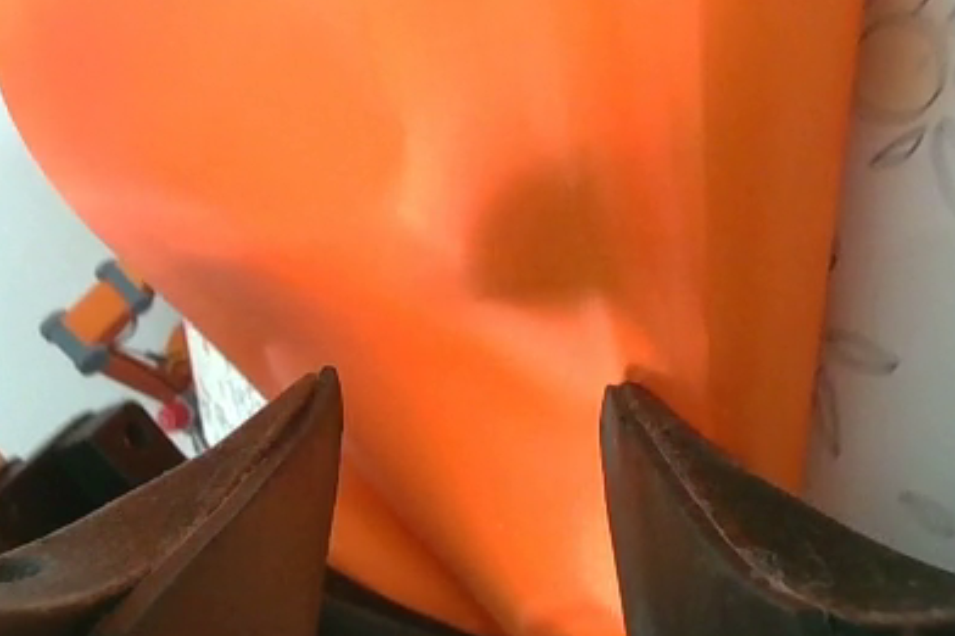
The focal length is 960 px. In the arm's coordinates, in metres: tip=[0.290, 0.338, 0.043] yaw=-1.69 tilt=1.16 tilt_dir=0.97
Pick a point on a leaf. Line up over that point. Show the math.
Leaf: pixel (953, 162)
Spot straight below the gripper: (563, 378)
Gap right in the picture ≈ 0.052 m
Gap up in the picture ≈ 0.051 m
Picture right, in the arm's axes = (cos(yaw), sin(yaw)) = (cos(-1.69), sin(-1.69)) = (-0.119, -0.993)
Picture up, in the arm's axes = (-sin(yaw), cos(yaw)) = (0.993, -0.119)
Move = gap right × picture right + gap up × picture up = 0.052 × (-0.119, -0.993) + 0.051 × (0.993, -0.119) = (0.044, -0.058) m
Goal = tip + move = (0.290, 0.338) + (0.044, -0.058) = (0.334, 0.280) m
Length of the move = √(0.044² + (-0.058)²) = 0.073 m
Lined up to begin with (within 0.02 m)? 0.073 ≥ 0.02, so no
